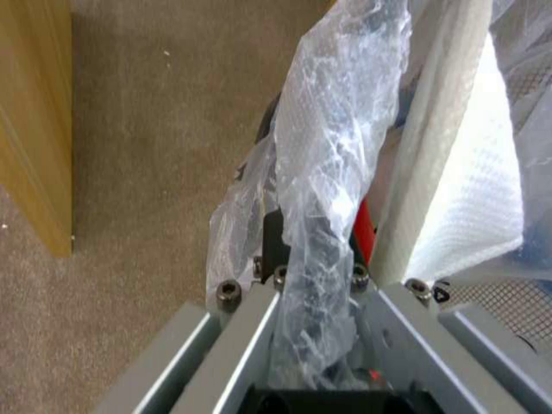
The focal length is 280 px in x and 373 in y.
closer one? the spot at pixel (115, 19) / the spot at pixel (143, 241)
the spot at pixel (143, 241)

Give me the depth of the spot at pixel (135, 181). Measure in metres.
0.518 metres

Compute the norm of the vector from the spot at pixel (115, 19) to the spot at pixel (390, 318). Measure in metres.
0.748 metres

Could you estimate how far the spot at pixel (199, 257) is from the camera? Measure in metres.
0.520 metres

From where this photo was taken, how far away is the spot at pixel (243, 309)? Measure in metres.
0.081 metres

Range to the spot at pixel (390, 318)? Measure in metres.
0.082 metres

